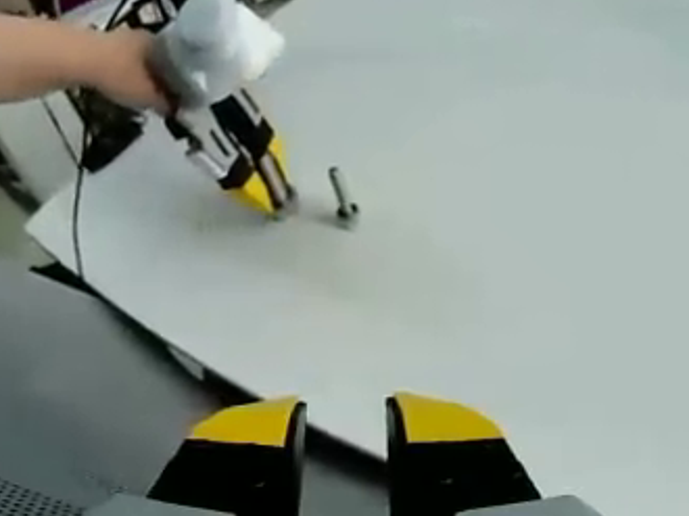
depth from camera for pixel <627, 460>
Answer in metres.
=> 0.204 meters
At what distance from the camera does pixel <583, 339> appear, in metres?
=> 0.264 meters
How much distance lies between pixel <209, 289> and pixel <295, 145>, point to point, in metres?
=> 0.203 meters
